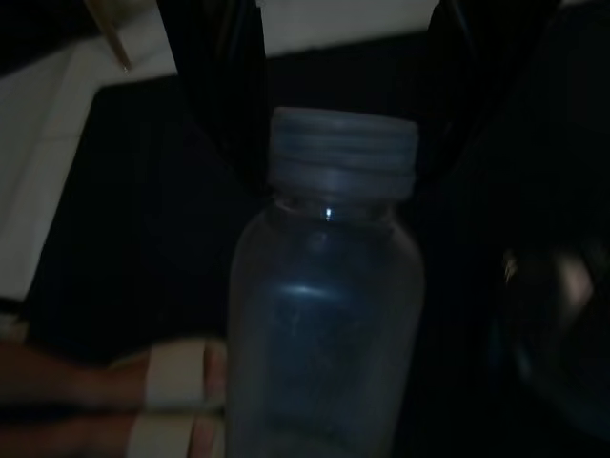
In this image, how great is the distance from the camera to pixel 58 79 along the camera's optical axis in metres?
0.78

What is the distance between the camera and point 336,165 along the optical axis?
76mm

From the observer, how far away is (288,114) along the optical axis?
8.0cm

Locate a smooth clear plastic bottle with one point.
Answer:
[324,315]

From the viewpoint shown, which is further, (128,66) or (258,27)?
(128,66)

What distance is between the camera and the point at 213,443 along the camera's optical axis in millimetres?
390

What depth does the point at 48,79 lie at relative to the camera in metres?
0.79

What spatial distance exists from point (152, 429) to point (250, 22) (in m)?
0.44

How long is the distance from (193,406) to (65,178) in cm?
45.5

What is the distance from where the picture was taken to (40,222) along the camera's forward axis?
0.60 m

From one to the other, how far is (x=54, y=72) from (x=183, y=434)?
792 millimetres

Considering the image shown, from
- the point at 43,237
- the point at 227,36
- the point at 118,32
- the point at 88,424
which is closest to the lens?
the point at 227,36

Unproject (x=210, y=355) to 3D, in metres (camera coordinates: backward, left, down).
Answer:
(-0.417, 0.107, 0.132)

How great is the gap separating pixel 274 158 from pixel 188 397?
398 millimetres

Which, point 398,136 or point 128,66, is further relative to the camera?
point 128,66

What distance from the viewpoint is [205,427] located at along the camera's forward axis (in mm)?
398

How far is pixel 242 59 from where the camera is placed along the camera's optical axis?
0.07 m

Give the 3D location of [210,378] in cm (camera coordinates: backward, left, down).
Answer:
(-41.0, 10.6, 15.5)
